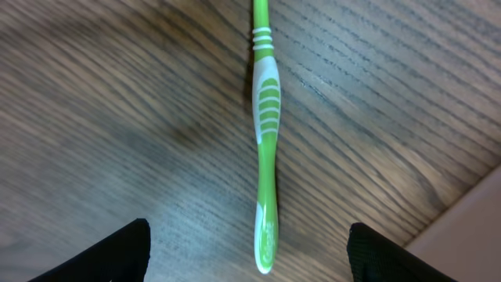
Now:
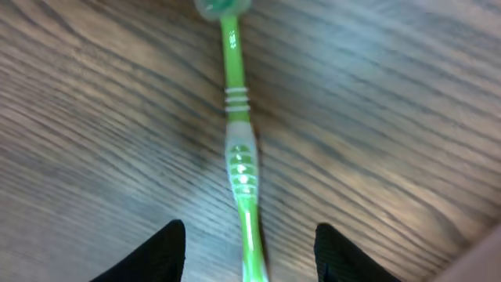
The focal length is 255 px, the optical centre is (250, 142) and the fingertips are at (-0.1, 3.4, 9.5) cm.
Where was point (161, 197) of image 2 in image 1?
[169, 137]
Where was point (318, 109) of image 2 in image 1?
[323, 62]
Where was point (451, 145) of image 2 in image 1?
[436, 110]
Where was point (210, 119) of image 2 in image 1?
[225, 61]
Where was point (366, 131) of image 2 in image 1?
[364, 89]
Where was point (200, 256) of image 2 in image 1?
[198, 204]
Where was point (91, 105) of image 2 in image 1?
[115, 38]
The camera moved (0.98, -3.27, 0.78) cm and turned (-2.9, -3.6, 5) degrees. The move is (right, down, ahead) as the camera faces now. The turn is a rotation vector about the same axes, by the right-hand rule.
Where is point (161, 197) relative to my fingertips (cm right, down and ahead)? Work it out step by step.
Match in image 1: (169, 137)
Lens distortion: small
Corrected for the turn = (169, 137) rotated by (2.9, 3.6, -5) degrees = (186, 131)
Parallax in y = 131 − 197 = -66 px
Pixels from centre = 131 − 142 = -11 px
Depth = (focal length × move down − pixels from centre × move ahead) / parallax = (255 × (-3.27) − (-11) × 0.78) / (-66) = (-833.85 − (-8.58)) / (-66) = -825.27 / (-66) = 12.5 cm
Right of the camera = (x − centre x) × depth / focal length = (161 − 250) × 12.5 / 255 = -4.4 cm
Down from the camera = (y − centre y) × depth / focal length = (197 − 142) × 12.5 / 255 = 2.7 cm
From the fingertips = (right, down, depth) − fingertips = (-4.4, 2.7, 12.5) − (-0.1, 3.4, 9.5) = (-4.3, -0.7, 3.0) cm
Between the fingers? no
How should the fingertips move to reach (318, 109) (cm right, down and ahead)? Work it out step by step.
Match in image 1: (323, 62)
Lens distortion: small
Corrected for the turn = (323, 62) rotated by (2.9, 3.6, -5) degrees = (334, 39)
Parallax in y = 39 − 109 = -70 px
Pixels from centre = 39 − 142 = -103 px
Depth = (focal length × move down − pixels from centre × move ahead) / parallax = (255 × (-3.27) − (-103) × 0.78) / (-70) = (-833.85 − (-80.34)) / (-70) = -753.51 / (-70) = 10.8 cm
Right of the camera = (x − centre x) × depth / focal length = (318 − 250) × 10.8 / 255 = 2.9 cm
Down from the camera = (y − centre y) × depth / focal length = (109 − 142) × 10.8 / 255 = -1.4 cm
From the fingertips = (right, down, depth) − fingertips = (2.9, -1.4, 10.8) − (-0.1, 3.4, 9.5) = (3.0, -4.8, 1.3) cm
Between the fingers? no
